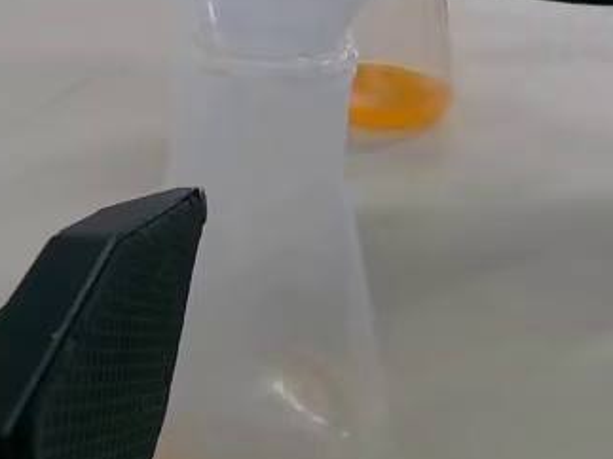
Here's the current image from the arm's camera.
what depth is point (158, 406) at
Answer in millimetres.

I'd say 87 mm.

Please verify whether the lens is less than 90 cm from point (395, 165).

yes

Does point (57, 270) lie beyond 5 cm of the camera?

yes

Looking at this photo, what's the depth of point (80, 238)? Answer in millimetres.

Around 78 mm.

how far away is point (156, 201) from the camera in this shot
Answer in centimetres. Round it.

9 cm, roughly.

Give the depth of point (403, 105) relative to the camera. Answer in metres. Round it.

Roughly 0.41 m from the viewpoint.

